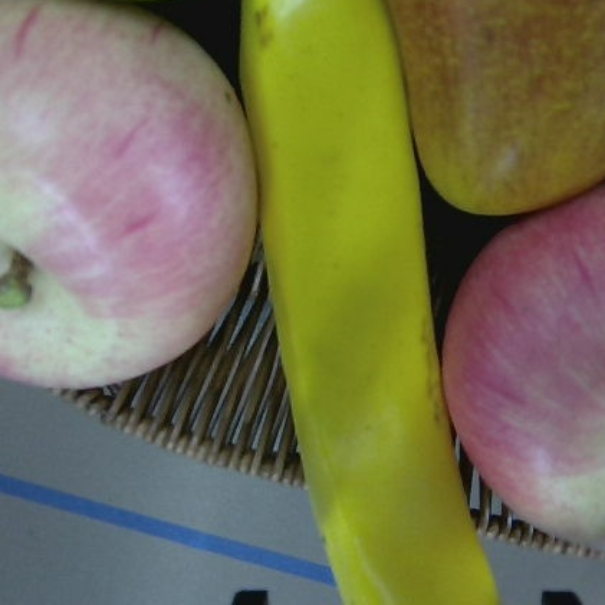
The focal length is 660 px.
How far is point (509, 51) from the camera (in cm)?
11.3
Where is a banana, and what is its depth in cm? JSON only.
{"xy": [321, 72], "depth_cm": 12.6}
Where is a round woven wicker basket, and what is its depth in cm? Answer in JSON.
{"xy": [216, 407], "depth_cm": 19.0}
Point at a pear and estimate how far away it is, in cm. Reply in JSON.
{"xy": [551, 30], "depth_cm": 10.9}
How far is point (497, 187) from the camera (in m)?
0.132
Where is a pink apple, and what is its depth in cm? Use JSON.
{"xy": [68, 137], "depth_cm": 11.2}
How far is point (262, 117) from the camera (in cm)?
13.4
